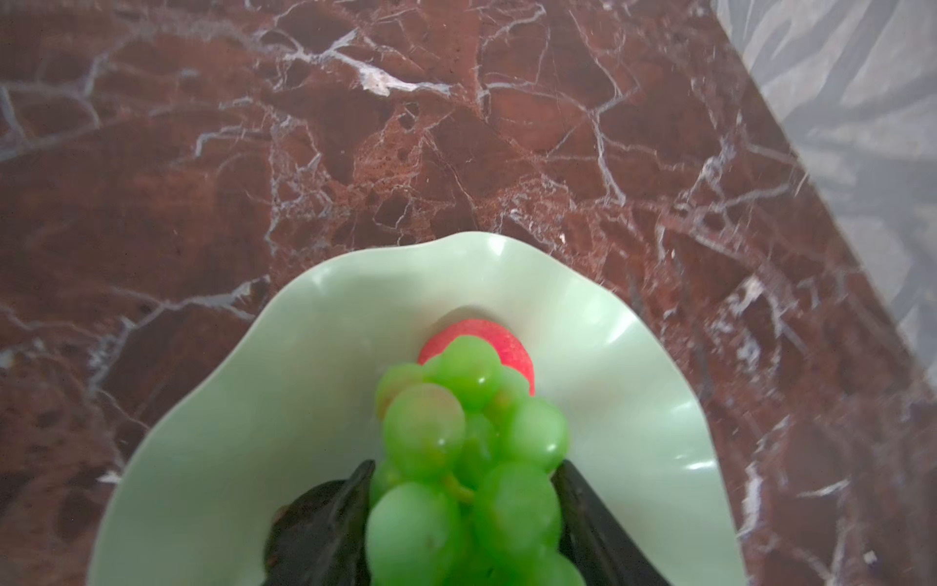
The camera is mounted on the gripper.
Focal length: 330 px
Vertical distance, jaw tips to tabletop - 3 inches.
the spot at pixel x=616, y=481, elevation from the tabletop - 1 inch.
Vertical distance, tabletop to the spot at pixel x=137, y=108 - 0 inches.
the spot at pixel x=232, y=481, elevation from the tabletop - 2 inches.
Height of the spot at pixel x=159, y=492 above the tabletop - 2 inches.
